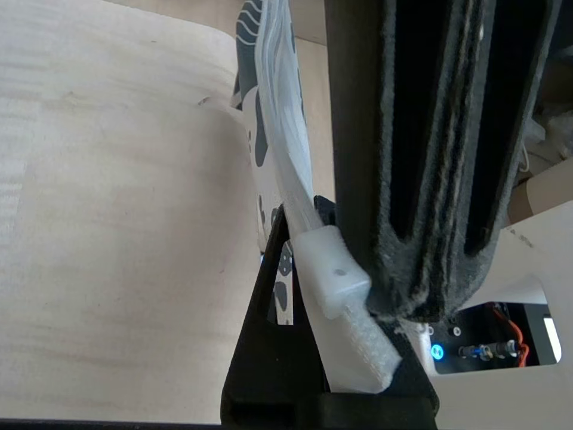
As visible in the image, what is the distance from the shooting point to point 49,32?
227mm

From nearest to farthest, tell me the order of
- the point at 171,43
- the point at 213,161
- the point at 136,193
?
1. the point at 136,193
2. the point at 213,161
3. the point at 171,43

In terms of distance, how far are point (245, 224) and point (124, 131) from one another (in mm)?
87

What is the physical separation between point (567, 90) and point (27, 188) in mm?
2130

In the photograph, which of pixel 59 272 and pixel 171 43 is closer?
pixel 59 272

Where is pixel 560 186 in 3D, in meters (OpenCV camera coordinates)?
(0.978, -0.104, 1.409)

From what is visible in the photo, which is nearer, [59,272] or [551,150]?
[59,272]

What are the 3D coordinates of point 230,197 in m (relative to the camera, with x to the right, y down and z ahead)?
(-0.034, -0.010, 0.229)

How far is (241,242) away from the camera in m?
0.220

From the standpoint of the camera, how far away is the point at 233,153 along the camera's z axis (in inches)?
9.56

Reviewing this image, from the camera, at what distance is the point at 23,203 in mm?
184

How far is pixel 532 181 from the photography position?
4.889ft

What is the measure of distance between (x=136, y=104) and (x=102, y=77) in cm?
2.6

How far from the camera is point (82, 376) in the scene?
164 millimetres

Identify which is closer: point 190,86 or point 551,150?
point 190,86

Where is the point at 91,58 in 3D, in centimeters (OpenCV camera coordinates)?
(-11.9, -9.5, 23.1)

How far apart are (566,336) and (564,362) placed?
0.053 ft

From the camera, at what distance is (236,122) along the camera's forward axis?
0.829ft

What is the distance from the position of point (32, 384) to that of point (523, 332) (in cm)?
47.1

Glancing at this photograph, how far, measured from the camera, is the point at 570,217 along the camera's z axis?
0.847ft

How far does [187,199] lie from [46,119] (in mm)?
86

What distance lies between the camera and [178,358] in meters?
0.182

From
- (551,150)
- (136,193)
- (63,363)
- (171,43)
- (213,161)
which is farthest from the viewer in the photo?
(551,150)
